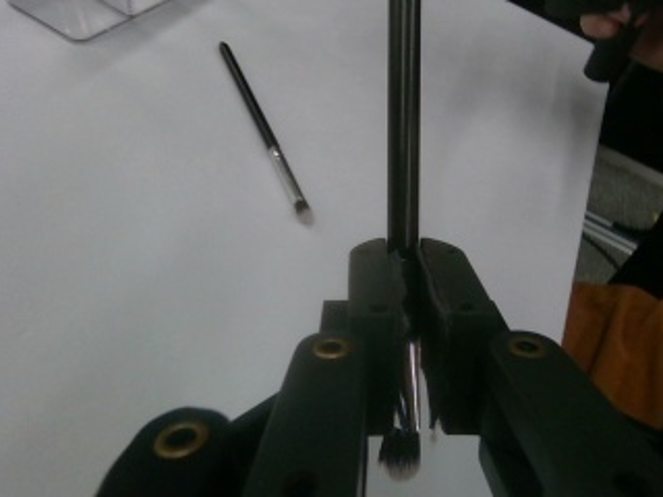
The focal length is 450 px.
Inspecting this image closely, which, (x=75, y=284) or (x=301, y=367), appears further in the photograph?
(x=75, y=284)

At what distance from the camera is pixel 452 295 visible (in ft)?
0.257

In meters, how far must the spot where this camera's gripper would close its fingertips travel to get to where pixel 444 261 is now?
0.025

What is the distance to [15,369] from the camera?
0.181 m

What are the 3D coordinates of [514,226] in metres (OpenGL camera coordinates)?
(0.117, 0.014, -0.279)

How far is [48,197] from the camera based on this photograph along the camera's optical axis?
225mm

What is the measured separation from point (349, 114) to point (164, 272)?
162 millimetres

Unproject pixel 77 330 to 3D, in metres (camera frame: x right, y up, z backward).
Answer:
(-0.106, -0.034, -0.194)

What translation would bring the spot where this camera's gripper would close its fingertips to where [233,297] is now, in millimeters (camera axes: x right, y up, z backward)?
(-63, -15, -103)

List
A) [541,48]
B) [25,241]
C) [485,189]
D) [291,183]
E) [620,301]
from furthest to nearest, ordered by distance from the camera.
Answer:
1. [541,48]
2. [620,301]
3. [485,189]
4. [291,183]
5. [25,241]

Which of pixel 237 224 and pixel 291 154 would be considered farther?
pixel 291 154

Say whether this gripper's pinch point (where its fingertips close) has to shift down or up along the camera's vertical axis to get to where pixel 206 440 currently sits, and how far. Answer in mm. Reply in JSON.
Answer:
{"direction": "down", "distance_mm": 16}

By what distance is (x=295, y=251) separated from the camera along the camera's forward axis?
237mm

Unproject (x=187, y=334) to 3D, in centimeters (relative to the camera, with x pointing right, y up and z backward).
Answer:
(-6.3, -3.8, -20.2)

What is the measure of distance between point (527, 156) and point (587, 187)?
0.162ft

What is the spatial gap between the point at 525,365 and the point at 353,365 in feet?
0.083

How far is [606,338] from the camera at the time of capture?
292 mm

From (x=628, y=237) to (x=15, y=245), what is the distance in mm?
1548

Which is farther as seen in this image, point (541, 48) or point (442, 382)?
point (541, 48)

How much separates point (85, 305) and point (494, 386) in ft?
0.614

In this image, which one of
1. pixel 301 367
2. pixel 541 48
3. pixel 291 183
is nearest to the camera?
pixel 301 367

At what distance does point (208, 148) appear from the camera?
26.2 cm

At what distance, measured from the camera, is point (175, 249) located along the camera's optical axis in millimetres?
223

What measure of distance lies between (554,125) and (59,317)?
35.5 cm

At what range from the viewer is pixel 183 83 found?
0.940ft

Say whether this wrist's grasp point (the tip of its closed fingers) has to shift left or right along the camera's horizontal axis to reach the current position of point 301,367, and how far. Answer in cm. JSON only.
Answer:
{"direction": "left", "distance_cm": 2.2}

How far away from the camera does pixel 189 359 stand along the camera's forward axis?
7.73 inches
